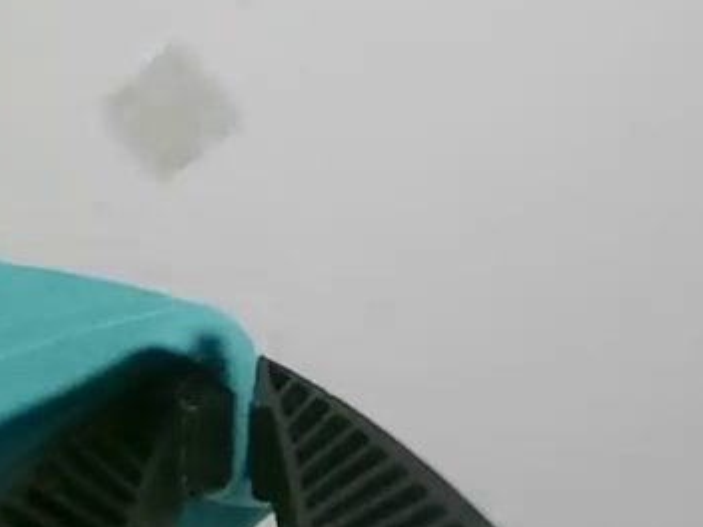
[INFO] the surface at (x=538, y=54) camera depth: 302 mm
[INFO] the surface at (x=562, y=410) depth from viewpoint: 326 mm
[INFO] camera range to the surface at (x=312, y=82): 291 mm
